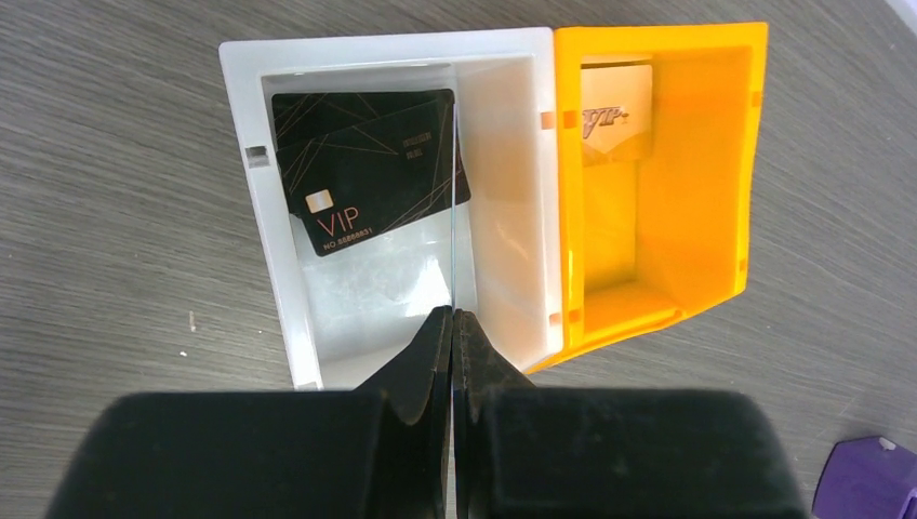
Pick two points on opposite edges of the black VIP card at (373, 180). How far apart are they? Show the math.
Actual size ≈ 6.7 cm
Opposite edges: (359, 94), (383, 232)
Apparent size = √((383 - 359)² + (232 - 94)²) = 140 px
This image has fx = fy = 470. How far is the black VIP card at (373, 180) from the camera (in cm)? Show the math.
Depth = focal length · actual size / apparent size = 470 · 6.7 / 140 = 22.5 cm
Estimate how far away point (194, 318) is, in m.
0.231
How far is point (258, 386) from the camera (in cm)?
25.2
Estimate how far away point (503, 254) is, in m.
0.242
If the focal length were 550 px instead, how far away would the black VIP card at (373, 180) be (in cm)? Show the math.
Depth = focal length · actual size / apparent size = 550 · 6.7 / 140 = 26.3 cm
